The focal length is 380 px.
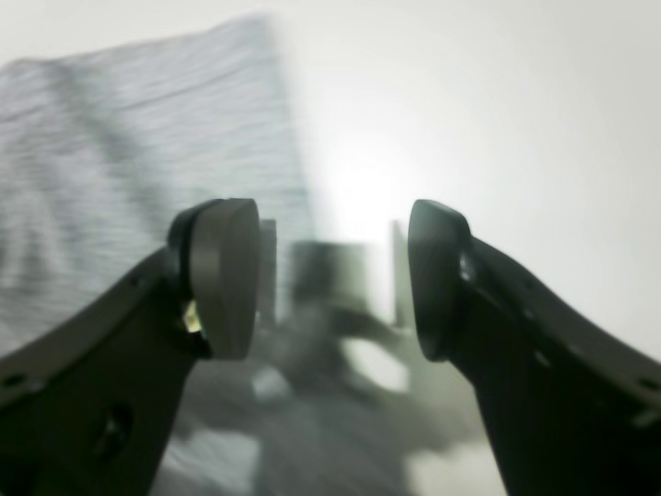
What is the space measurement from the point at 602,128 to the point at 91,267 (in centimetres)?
22.6

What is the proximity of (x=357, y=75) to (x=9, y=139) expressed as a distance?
0.15 m

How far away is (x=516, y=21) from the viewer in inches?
6.23

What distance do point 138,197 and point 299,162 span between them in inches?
2.71

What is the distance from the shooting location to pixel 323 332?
162 mm

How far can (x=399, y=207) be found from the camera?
160 millimetres

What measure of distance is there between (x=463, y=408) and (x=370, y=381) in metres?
0.04

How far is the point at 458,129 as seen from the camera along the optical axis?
15.9 centimetres

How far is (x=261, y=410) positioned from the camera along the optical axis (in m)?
0.16

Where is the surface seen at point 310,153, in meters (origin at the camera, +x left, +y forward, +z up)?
(0.008, 0.161, 0.040)

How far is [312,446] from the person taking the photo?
6.40 inches

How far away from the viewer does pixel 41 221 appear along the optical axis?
164 millimetres

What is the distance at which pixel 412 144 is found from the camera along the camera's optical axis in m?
0.16

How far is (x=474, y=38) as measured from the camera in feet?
0.52

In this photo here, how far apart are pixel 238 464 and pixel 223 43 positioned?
17.9 cm

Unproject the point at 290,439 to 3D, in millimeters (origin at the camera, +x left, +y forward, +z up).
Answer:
(17, 163, -82)

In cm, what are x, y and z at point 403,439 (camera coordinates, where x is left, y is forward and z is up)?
(-3.2, 16.1, -8.2)

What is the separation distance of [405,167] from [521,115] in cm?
5.6
